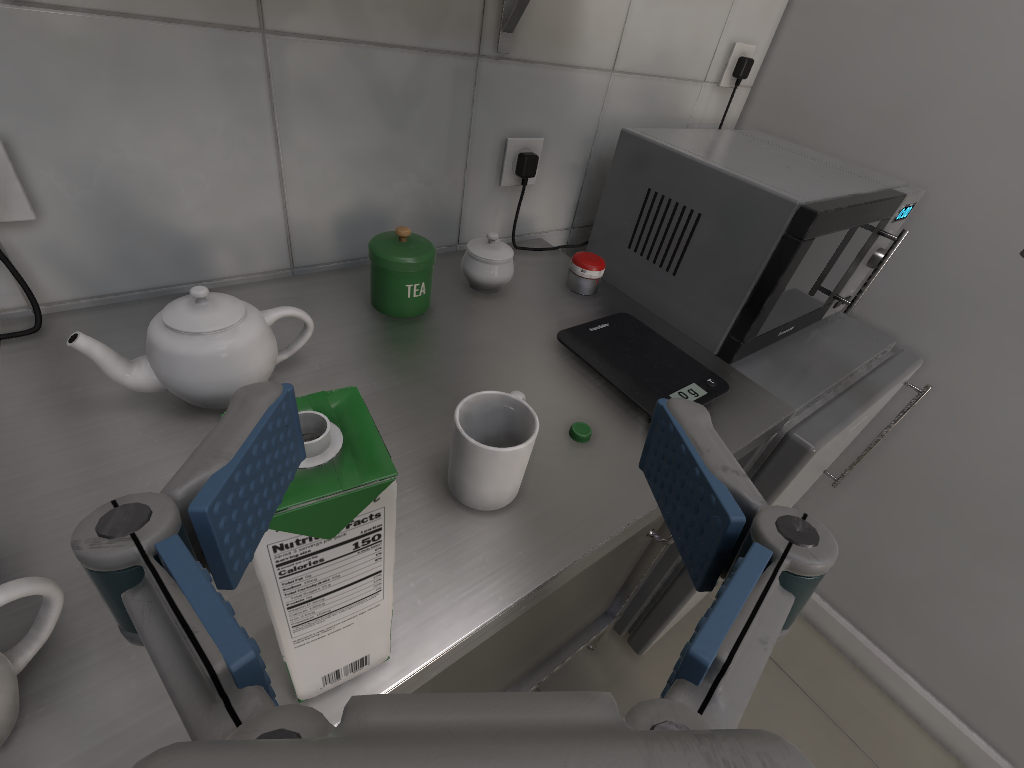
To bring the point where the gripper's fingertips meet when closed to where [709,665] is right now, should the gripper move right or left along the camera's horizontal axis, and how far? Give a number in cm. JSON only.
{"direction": "right", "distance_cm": 3.8}

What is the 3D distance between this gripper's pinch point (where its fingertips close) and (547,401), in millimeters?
497

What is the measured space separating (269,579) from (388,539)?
58mm

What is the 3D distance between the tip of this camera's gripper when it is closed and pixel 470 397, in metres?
0.33

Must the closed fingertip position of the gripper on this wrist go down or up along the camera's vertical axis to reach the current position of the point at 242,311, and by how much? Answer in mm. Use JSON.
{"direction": "up", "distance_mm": 86}

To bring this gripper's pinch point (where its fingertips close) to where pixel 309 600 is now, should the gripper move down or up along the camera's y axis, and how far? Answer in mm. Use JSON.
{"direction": "down", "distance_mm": 103}

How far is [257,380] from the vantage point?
0.51m

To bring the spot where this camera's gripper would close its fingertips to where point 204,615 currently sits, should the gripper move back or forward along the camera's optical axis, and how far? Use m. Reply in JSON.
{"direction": "back", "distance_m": 0.065}

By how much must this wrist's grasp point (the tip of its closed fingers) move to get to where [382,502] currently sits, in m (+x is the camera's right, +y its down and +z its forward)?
(-0.054, 0.046, 0.099)

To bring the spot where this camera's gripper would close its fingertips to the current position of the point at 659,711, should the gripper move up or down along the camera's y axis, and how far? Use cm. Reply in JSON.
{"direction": "down", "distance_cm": 3.2}

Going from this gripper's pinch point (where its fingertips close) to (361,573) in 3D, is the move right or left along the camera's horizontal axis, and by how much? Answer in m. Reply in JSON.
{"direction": "left", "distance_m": 0.073}

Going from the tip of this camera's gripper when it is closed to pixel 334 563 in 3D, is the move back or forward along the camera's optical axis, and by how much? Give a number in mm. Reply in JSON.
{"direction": "forward", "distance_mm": 110}

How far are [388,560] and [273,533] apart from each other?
0.08 m

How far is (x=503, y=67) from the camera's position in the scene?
2.496 ft

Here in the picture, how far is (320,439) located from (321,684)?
217 millimetres

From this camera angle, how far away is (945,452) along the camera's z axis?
1081 millimetres

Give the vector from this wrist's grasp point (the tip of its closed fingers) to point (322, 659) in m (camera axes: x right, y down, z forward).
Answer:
(-0.111, 0.164, 0.171)

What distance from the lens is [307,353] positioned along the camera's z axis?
61.8cm

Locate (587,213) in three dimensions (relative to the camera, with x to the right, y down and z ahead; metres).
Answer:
(0.170, -0.385, 1.088)

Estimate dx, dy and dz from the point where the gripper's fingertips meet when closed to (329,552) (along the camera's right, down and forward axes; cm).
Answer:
(-8.1, 7.1, 10.2)
